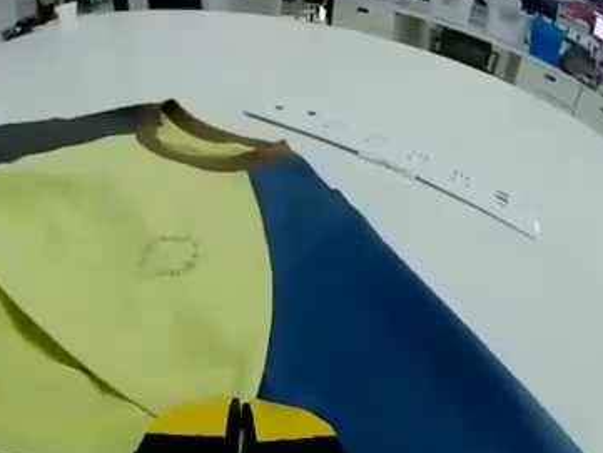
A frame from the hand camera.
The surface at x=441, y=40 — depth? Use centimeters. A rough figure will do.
around 242 centimeters

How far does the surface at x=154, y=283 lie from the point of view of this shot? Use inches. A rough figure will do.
around 6 inches

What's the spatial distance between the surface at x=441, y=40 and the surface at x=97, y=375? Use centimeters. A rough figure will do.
around 305 centimeters

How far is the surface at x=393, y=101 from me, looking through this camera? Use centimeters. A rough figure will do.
around 41 centimeters

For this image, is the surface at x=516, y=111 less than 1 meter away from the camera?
yes

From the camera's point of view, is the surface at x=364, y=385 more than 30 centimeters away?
no

